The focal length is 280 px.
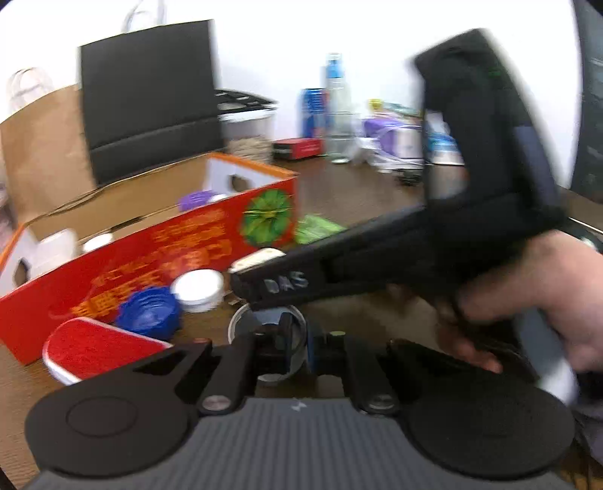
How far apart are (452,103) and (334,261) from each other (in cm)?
6.5

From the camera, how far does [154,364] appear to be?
2.94 inches

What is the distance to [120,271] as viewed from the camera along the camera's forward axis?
18.7 centimetres

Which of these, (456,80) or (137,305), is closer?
(456,80)

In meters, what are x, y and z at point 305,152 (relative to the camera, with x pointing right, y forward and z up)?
(0.011, 0.595, 0.218)

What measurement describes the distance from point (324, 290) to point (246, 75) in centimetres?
62.0

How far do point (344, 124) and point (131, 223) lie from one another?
1.612 feet

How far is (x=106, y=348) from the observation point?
0.460 feet

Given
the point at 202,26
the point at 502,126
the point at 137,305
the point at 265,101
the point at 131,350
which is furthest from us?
the point at 265,101

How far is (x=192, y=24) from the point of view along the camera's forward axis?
0.343m

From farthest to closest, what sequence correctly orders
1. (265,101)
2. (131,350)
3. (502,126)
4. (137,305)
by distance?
(265,101)
(137,305)
(131,350)
(502,126)

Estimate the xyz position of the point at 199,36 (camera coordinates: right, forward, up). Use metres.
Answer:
(-0.177, 0.361, 0.376)

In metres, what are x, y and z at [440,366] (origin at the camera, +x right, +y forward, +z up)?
(0.043, 0.073, -0.035)

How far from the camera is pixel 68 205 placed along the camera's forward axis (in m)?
0.297

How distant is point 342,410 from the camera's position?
0.057 m

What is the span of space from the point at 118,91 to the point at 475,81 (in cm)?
49.5

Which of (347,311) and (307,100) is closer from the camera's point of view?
(347,311)

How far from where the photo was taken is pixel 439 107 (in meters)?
0.070

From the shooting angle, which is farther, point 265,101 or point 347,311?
point 265,101

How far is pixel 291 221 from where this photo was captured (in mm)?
287

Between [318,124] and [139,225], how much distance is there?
18.61 inches

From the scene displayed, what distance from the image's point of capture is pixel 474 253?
0.079 m

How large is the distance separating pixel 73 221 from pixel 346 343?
1.358 ft
